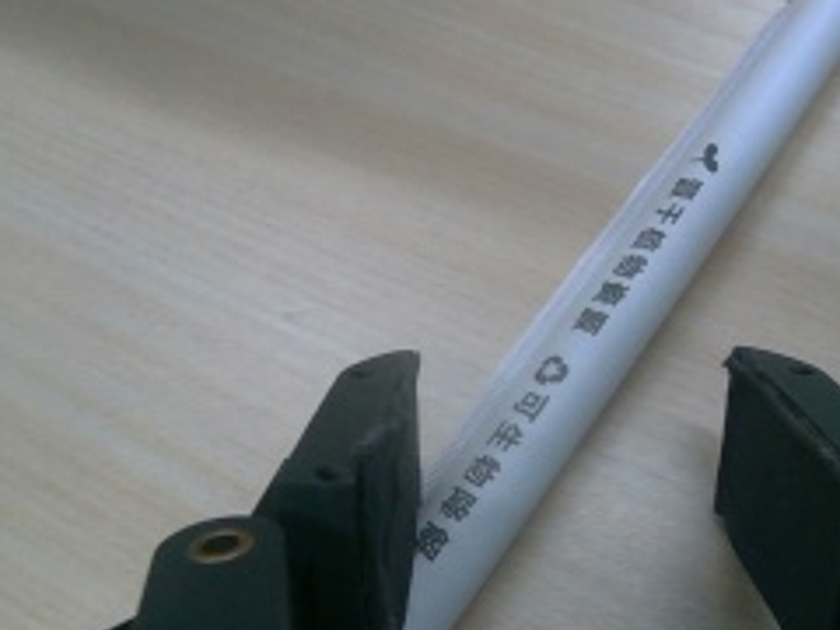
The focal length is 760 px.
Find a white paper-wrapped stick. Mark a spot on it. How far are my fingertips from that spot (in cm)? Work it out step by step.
Where the fingertips would meet: pixel (562, 397), depth ~ 11.2 cm
White paper-wrapped stick: pixel (579, 348), depth ~ 11.4 cm
Forward = object depth - fingertip depth = 11.4 - 11.2 = 0.2 cm
Right of the fingertips ~ 0.3 cm
Down from the fingertips ~ -0.7 cm
Total distance = sqrt(forward**2 + right**2 + down**2) = sqrt(0.2**2 + 0.3**2 + (-0.7)**2) = 0.8 cm
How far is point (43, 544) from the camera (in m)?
0.116
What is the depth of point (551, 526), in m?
0.112
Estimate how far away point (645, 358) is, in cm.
12.3
